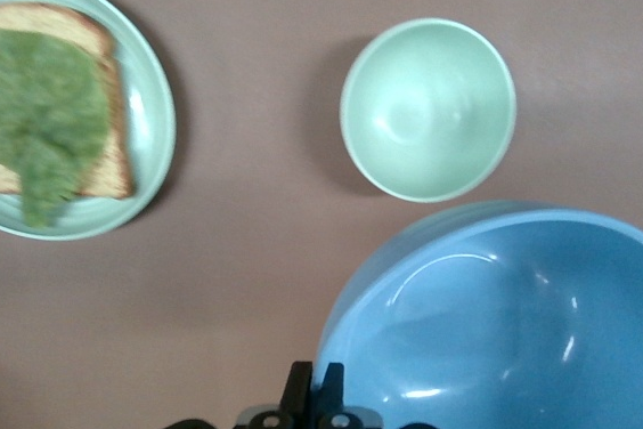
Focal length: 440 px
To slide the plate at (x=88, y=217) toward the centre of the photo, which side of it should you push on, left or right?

left

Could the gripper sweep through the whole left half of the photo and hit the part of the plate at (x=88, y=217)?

yes

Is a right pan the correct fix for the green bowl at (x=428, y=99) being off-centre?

yes

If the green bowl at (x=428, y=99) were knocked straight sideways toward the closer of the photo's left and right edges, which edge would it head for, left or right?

right

